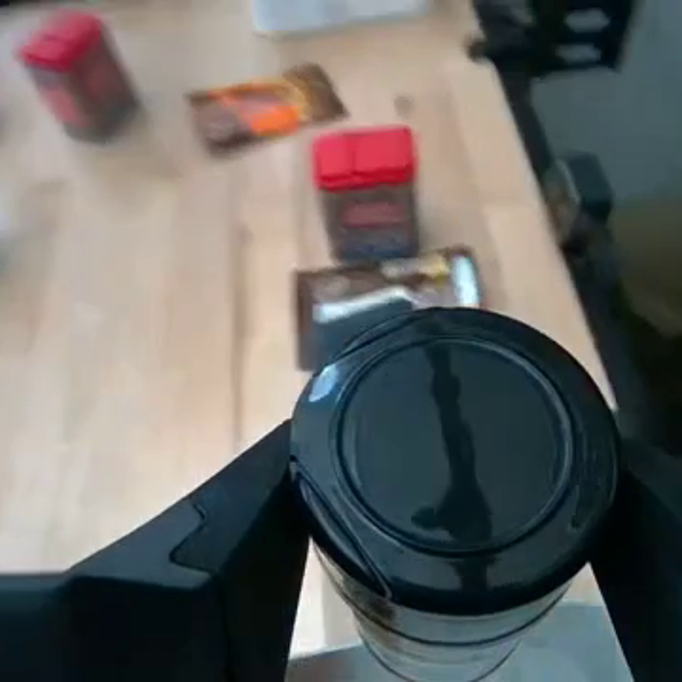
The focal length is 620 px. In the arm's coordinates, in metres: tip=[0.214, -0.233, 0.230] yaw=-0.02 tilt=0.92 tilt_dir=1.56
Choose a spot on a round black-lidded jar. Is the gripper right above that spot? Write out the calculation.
Round black-lidded jar: at (455, 434)
Where the gripper would land: (434, 454)
Error right in the image ≈ 0.001 m
Error up in the image ≈ -0.010 m (as if seen from straight overhead; perspective puts the point's pixel above the landing spot)
Image right, in the arm's axes = (cos(yaw), sin(yaw)) = (cos(-0.02), sin(-0.02)) = (1.000, -0.020)
Image up, in the arm's axes = (-sin(yaw), cos(yaw)) = (0.020, 1.000)
Move = error right × image right + error up × image up = 0.001 × (1.000, -0.020) + (-0.010) × (0.020, 1.000) = (0.001, -0.010) m
Target = tip + move = (0.214, -0.233) + (0.001, -0.010) = (0.215, -0.243) m
Distance to move = √(0.001² + (-0.010)²) = 0.010 m
Lined up (within 0.02 m)? 0.010 < 0.02, so yes
